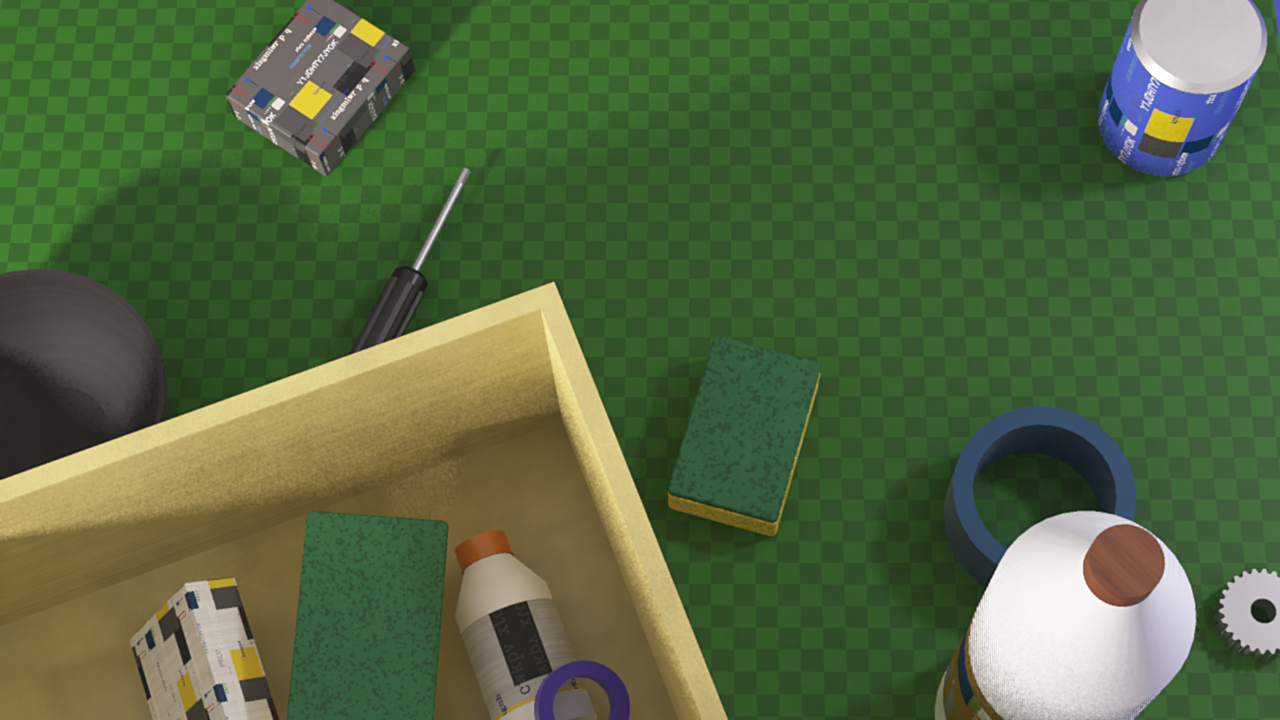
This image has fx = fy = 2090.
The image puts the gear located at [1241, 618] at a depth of 111.7 centimeters.
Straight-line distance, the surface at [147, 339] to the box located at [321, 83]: 19.4 centimeters.
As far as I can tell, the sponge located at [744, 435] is 114.5 centimeters from the camera.
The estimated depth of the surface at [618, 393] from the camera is 119.0 centimeters.
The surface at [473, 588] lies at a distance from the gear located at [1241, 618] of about 41.0 centimeters.
